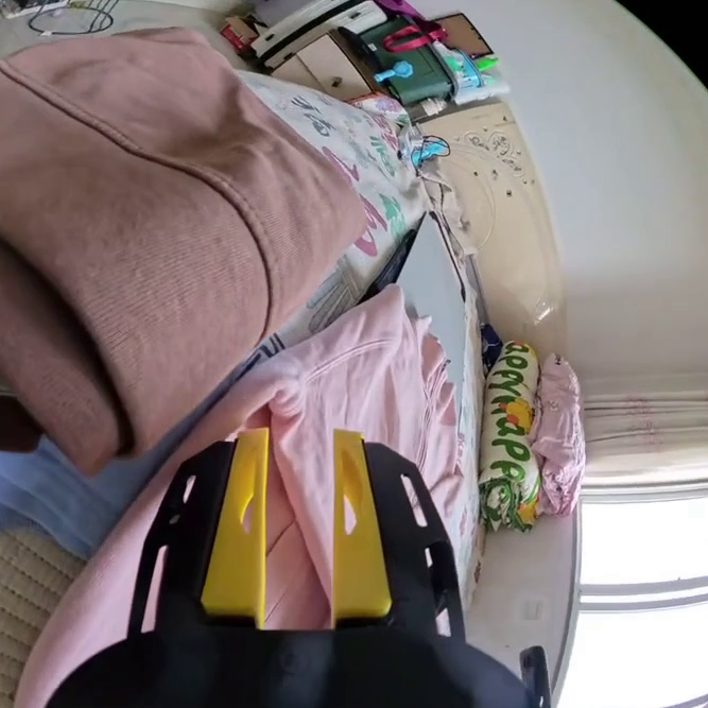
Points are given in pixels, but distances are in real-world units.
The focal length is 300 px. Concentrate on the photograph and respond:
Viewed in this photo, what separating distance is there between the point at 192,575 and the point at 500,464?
1.257m

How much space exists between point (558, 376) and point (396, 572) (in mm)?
1659

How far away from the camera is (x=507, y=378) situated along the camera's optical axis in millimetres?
1411

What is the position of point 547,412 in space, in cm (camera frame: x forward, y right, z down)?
(120.2, 88.2, 21.2)

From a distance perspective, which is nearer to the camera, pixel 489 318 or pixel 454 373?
pixel 454 373

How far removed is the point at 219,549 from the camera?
0.191 ft

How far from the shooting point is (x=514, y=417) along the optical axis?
1.221 metres

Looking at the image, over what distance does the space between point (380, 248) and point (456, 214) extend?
105.6 centimetres

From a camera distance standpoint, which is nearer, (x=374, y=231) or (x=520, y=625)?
(x=374, y=231)

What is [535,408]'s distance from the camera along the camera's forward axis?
51.55 inches

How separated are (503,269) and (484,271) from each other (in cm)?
11.1

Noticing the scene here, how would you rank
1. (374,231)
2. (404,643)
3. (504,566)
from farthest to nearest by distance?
(504,566)
(374,231)
(404,643)

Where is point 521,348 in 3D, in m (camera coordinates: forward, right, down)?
(1.537, 0.917, -0.068)

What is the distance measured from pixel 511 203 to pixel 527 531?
5.403 ft

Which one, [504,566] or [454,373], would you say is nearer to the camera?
[454,373]

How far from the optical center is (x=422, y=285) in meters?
0.652

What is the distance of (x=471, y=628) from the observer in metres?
0.916

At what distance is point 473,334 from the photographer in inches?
53.27

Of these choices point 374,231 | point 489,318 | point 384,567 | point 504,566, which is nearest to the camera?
point 384,567

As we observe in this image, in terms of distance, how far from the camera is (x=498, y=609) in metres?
0.950

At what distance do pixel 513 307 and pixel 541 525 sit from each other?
120.5 cm

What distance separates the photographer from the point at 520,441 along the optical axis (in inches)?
44.29

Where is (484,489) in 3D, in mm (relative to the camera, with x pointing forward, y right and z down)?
(1149, 588, 550)
